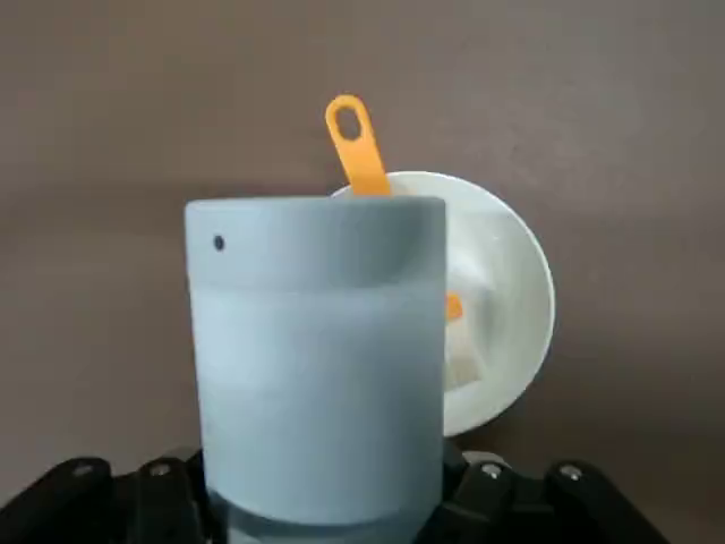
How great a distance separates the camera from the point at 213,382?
0.091 meters

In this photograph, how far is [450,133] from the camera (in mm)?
266

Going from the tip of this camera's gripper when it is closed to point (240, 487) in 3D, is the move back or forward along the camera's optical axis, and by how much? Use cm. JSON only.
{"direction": "back", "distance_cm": 6.4}

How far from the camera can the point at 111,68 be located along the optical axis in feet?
1.017

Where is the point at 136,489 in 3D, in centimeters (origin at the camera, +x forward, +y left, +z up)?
(9.6, 5.0, -4.6)

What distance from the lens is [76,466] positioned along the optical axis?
10.4 centimetres

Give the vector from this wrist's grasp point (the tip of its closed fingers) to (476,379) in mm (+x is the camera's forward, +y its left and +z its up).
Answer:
(49, -61, 3)

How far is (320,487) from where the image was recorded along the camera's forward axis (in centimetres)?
8.7

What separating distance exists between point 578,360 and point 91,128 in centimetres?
33.0

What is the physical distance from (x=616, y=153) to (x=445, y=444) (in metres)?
0.211

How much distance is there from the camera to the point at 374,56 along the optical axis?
294 mm

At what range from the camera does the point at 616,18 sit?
287mm

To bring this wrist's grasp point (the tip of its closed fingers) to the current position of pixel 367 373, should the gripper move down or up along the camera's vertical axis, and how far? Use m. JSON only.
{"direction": "up", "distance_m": 0.033}

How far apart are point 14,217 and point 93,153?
0.061 meters

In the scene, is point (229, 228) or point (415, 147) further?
point (415, 147)

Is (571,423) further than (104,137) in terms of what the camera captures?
No

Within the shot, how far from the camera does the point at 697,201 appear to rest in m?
0.237

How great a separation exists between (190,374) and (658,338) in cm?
23.6

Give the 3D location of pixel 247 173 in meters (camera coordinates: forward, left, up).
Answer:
(0.268, 0.071, 0.064)

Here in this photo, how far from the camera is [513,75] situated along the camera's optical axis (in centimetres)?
27.8

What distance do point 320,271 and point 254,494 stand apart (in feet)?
0.164

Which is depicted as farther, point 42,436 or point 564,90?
point 564,90

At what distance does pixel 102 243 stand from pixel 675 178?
1.089 ft

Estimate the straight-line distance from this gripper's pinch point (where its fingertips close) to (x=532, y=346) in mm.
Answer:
82

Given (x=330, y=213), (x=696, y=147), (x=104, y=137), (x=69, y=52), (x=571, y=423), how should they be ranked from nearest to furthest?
(x=330, y=213) < (x=571, y=423) < (x=696, y=147) < (x=104, y=137) < (x=69, y=52)

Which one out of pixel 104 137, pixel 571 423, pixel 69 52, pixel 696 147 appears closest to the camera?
pixel 571 423

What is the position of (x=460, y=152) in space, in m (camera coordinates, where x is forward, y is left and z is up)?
(0.260, -0.057, 0.075)
